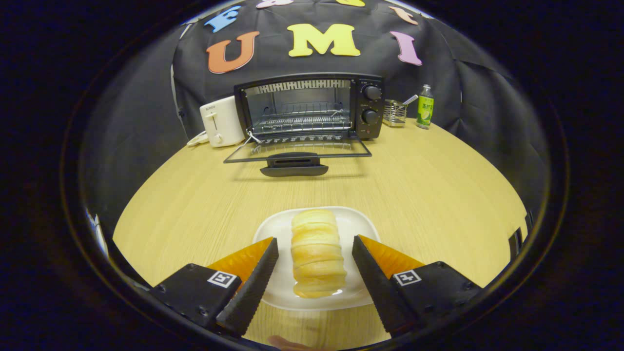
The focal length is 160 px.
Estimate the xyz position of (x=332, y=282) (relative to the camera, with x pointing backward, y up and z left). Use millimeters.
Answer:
(-104, -94, -13)

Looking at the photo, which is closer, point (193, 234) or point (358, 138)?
point (193, 234)

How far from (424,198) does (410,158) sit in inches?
5.69

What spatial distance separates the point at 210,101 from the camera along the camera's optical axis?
2.077ft

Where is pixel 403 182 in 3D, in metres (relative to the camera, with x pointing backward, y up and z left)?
(-0.235, -0.001, -0.144)

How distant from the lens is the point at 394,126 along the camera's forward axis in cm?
48.4

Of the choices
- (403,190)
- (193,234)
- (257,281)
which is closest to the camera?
(257,281)

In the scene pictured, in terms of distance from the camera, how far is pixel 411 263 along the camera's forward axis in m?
0.083

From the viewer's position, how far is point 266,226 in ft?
0.566

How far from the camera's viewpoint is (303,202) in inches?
8.34

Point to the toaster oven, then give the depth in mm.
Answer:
(309, 107), 477 mm

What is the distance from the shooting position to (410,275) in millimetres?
63

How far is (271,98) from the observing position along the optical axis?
418mm

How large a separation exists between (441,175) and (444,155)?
13.2 cm

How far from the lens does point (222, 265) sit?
0.271 ft

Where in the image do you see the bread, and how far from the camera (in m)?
[317, 253], 0.119 m

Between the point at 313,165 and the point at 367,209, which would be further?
the point at 313,165

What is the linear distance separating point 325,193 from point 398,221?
10.9cm

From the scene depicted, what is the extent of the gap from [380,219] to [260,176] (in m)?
0.210
